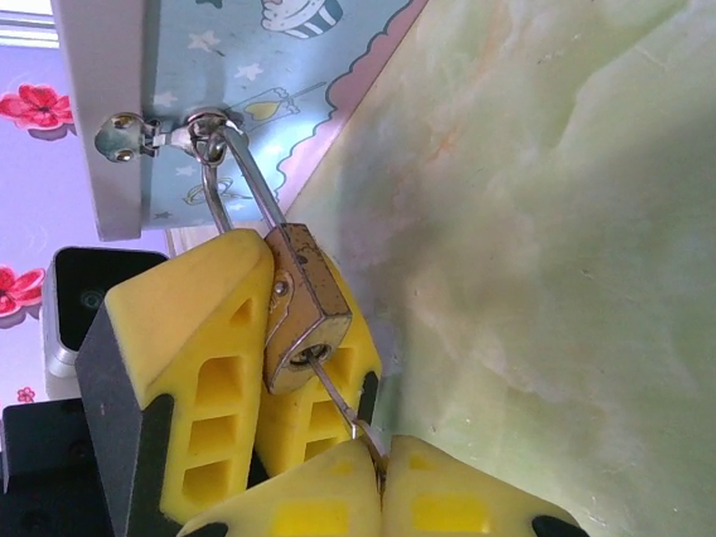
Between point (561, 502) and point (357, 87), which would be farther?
point (357, 87)

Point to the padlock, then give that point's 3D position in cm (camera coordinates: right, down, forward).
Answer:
(303, 310), at (-1.1, 0.8, 9.7)

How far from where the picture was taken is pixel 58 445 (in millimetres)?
132

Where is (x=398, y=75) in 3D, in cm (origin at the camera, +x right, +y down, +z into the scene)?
(1.1, -5.0, 12.6)

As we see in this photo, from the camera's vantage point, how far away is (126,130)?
126 mm

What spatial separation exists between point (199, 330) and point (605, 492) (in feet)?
0.26

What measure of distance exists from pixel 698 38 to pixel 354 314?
3.26 inches

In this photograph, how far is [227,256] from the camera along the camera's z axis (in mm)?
105

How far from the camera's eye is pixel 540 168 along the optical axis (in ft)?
0.29

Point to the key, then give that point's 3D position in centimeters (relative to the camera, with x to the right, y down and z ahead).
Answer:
(342, 405), at (-0.4, 3.3, 11.8)

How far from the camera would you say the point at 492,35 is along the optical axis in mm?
95

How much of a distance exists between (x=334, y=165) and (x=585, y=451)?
0.384 feet

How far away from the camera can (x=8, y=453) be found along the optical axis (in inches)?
4.97

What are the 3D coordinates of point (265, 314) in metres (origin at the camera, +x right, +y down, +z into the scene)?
(-0.019, 0.010, 0.104)

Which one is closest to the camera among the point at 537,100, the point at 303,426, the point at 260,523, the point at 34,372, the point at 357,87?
the point at 260,523

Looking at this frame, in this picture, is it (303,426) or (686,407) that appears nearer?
(686,407)

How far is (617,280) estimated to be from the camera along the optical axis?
77mm

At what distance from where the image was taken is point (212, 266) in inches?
4.13

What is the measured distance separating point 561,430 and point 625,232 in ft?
0.13
